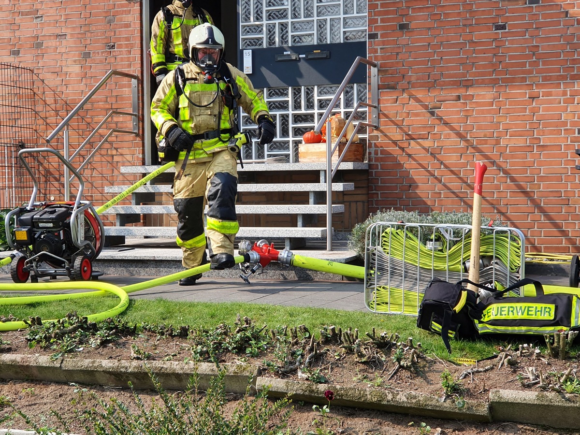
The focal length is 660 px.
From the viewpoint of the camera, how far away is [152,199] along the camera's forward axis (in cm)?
942

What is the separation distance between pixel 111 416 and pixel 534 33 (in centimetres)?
690

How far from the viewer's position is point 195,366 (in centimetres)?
326

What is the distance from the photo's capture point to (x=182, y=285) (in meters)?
6.43

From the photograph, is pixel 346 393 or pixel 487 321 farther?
pixel 487 321

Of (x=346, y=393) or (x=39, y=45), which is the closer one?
(x=346, y=393)

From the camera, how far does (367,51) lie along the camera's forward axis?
8461 mm

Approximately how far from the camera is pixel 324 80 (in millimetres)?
8992

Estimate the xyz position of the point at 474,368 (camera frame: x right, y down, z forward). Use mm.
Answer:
(890, 727, 3154)

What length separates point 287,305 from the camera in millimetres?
5102

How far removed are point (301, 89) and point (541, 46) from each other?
316 centimetres

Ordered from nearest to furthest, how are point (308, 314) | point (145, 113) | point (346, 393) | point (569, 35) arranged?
point (346, 393), point (308, 314), point (569, 35), point (145, 113)

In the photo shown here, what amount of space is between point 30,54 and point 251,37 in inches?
135

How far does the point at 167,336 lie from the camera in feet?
12.8

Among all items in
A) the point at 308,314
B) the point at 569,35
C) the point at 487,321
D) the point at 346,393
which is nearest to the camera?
the point at 346,393

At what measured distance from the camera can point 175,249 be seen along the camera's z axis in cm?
777

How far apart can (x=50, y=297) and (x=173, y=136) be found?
1.86 m

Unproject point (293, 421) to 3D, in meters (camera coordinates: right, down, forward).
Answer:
(0.01, 0.94, 3.01)

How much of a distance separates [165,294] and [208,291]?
1.26ft

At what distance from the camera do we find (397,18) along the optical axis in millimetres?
8281

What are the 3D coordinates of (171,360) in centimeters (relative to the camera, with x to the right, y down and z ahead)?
(-63, 76, 348)

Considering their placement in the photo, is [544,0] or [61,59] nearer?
[544,0]

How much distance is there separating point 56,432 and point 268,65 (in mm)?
7211
